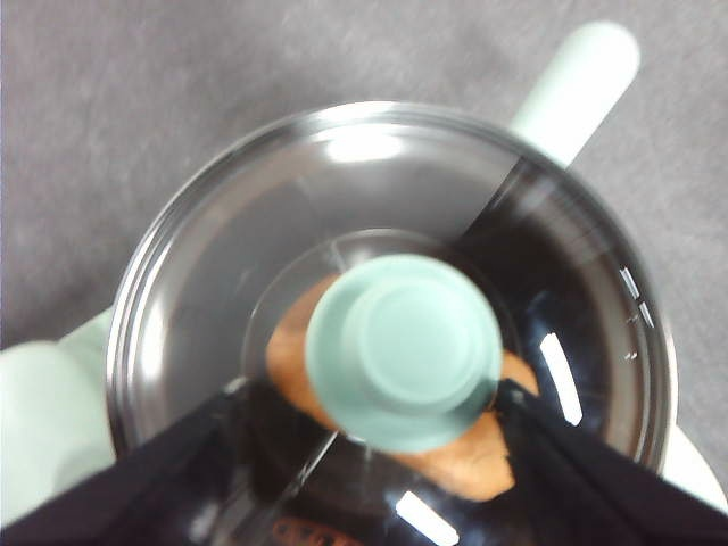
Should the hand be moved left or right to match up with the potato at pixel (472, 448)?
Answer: From what I can see, right.
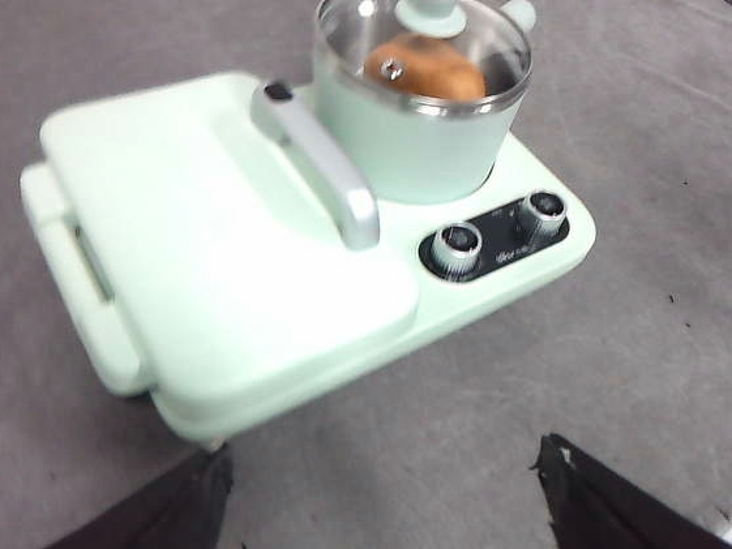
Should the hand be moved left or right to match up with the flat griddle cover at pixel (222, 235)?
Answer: From what I can see, left.
